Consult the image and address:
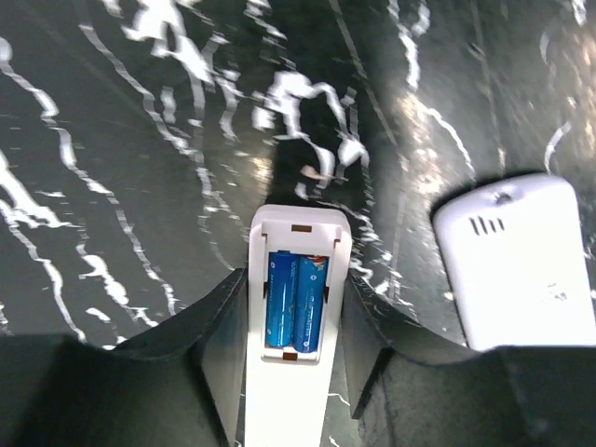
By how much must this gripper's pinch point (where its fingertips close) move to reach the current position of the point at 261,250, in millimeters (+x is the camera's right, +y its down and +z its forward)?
(-11, -11, -23)

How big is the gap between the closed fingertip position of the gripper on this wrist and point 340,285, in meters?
0.025

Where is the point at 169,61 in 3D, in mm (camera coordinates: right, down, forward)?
(-46, -58, 128)

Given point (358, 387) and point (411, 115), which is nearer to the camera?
point (358, 387)

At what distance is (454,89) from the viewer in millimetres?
120

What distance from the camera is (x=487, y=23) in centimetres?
11.1

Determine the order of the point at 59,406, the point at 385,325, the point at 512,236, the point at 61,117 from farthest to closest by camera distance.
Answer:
1. the point at 61,117
2. the point at 512,236
3. the point at 385,325
4. the point at 59,406

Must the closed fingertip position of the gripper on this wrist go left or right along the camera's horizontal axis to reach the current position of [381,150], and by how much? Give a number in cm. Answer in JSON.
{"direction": "right", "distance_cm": 3.1}

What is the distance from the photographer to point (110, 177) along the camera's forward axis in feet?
0.488

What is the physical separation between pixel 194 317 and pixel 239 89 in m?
0.081

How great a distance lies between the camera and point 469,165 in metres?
0.129

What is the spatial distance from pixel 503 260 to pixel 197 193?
11.5 cm

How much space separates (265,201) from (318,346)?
61 mm

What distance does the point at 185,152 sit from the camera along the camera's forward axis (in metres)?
0.140

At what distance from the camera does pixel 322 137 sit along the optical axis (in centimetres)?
13.2

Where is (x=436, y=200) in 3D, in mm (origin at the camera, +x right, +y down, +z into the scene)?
(51, -10, 135)

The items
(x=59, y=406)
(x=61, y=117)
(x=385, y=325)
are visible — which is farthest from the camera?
(x=61, y=117)

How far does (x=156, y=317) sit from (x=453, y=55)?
6.54 inches

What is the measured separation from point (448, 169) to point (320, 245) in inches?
2.12

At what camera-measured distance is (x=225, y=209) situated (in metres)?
0.148

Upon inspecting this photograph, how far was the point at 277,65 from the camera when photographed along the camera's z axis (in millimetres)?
124

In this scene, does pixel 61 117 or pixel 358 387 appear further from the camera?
pixel 61 117

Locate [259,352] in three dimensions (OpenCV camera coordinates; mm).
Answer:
(-16, 49, 141)

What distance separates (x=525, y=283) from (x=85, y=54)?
0.572 feet

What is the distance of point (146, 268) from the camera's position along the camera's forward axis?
165 mm

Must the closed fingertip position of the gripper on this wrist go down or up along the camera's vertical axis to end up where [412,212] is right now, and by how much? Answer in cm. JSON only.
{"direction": "up", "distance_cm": 2.5}
